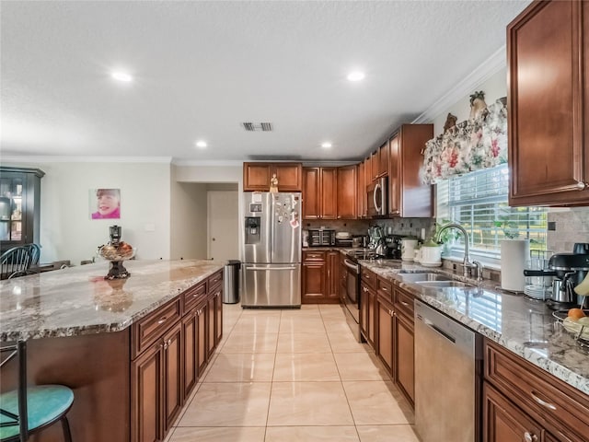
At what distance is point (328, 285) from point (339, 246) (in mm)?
738

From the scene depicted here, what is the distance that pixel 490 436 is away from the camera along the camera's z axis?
1097 mm

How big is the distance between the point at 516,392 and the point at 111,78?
9.82 feet

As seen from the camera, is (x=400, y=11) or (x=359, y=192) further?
(x=359, y=192)

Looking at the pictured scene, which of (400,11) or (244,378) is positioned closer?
(400,11)

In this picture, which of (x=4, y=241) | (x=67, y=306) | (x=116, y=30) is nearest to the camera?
(x=67, y=306)

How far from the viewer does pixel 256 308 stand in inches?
174

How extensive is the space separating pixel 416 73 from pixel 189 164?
4.05 m

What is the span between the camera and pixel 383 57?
74.5 inches

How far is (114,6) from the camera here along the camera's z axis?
146 centimetres

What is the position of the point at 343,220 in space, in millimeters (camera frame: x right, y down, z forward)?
(895, -8, 5184)

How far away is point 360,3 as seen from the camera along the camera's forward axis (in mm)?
1429

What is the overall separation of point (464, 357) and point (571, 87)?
44.4 inches

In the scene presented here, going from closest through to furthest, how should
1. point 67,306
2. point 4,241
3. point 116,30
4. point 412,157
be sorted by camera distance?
point 67,306 < point 116,30 < point 412,157 < point 4,241

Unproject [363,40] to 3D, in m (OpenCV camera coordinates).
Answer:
(0.42, -1.08, 1.71)

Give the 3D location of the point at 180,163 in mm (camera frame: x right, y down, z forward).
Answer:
(-2010, -1017, 5043)

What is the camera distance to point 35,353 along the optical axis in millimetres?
1215

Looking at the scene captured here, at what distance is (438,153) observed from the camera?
2.46m

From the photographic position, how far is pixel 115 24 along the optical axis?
1589 millimetres

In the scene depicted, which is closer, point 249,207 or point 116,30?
point 116,30

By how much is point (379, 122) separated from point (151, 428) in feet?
10.5

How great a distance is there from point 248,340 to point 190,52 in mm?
2768

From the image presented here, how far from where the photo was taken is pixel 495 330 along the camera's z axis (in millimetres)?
1054
